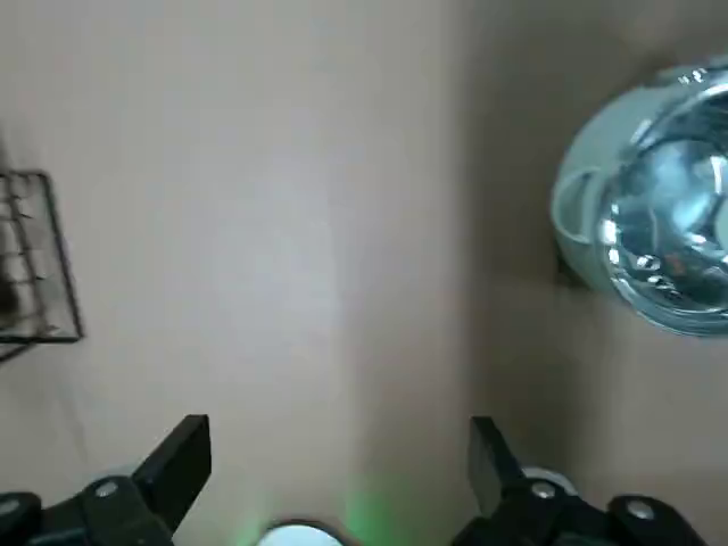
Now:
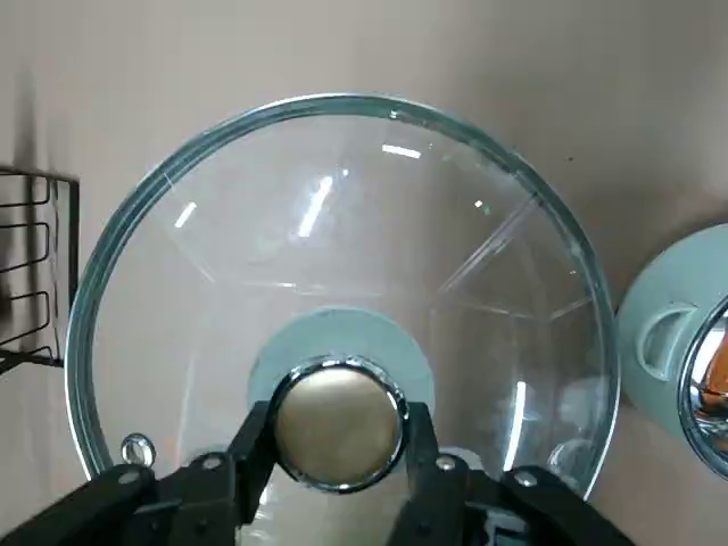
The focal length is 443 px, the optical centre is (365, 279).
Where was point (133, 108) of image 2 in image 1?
[78, 97]
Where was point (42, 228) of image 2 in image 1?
[26, 220]
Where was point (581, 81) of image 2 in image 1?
out of view
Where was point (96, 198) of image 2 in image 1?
[65, 185]
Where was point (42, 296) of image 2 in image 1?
[40, 281]
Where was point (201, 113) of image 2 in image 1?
[137, 88]
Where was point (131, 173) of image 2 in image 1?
[90, 156]
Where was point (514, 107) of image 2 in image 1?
[415, 20]
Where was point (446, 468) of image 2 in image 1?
on the gripper
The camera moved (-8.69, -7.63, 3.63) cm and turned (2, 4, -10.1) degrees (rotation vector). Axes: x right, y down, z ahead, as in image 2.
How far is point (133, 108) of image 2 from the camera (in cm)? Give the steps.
Same point in image 1: (78, 97)
Lens distortion: small
With the camera's turn undone = (78, 97) rotated by (-2, -4, 10.1) degrees = (74, 55)
Disparity in x = 74 − 133 = -59 px
Pixels from centre = 74 − 365 = -291 px
Depth = (focal length × move right − pixels from centre × move ahead) ÷ disparity = (443 × (-8.69) − (-291) × 3.63) ÷ (-59) = (-3849.67 − (-1056.33)) ÷ (-59) = -2793.34 ÷ (-59) = 47.3 cm
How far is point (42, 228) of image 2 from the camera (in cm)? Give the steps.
Same point in image 1: (26, 220)
Lens distortion: small
With the camera's turn undone = (26, 220) rotated by (-2, -4, 10.1) degrees = (-8, 168)
Disparity in y = 168 − 228 = -60 px
Pixels from centre = 168 − 279 = -111 px
Depth = (focal length × move down − pixels from centre × move ahead) ÷ disparity = (443 × (-7.63) − (-111) × 3.63) ÷ (-60) = (-3380.09 − (-402.93)) ÷ (-60) = -2977.16 ÷ (-60) = 49.6 cm
